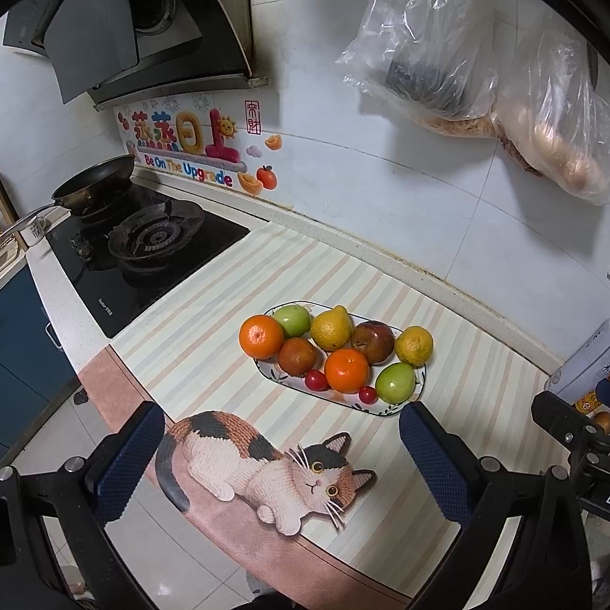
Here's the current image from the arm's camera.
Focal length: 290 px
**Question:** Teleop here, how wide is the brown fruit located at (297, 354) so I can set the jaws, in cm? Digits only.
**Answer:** 5.1

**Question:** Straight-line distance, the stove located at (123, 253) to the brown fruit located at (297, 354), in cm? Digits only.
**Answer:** 48.4

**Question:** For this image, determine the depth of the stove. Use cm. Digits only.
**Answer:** 59.0

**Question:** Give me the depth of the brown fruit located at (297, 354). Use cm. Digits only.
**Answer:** 39.0

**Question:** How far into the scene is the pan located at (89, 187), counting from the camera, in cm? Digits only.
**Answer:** 62.2

